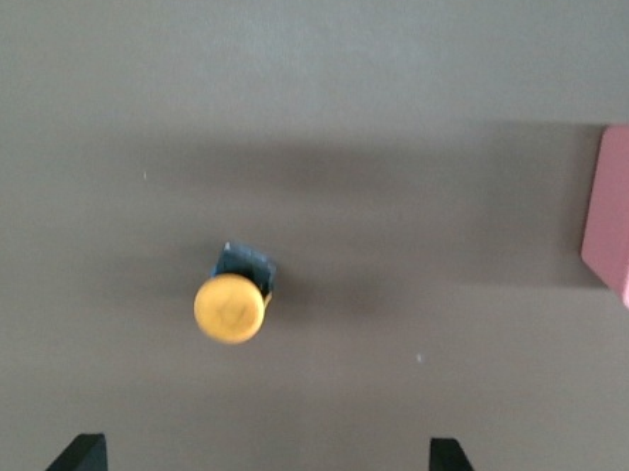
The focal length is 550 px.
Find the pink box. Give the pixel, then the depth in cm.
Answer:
(611, 215), 33.5 cm

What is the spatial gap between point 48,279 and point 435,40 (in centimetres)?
30.3

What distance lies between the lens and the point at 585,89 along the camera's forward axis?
0.352 m

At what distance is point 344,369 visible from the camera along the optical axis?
39.7 centimetres

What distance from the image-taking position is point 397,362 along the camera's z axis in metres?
0.396

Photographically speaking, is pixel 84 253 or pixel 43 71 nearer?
pixel 43 71

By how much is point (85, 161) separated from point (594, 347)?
37.8 cm

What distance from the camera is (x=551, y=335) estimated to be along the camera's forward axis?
393 mm

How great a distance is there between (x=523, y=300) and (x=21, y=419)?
379mm

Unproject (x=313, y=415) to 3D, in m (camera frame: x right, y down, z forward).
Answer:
(-0.001, 0.135, 0.406)

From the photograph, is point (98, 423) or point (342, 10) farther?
point (98, 423)

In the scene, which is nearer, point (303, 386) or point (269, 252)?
point (269, 252)

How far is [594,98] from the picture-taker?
0.353 metres

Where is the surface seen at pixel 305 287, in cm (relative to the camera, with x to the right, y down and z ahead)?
(-0.6, 3.7, 38.2)

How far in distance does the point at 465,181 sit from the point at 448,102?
0.053 metres

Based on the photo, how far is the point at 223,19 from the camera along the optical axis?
33.8cm

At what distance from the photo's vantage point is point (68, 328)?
0.386 metres

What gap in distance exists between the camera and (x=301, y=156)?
359 millimetres
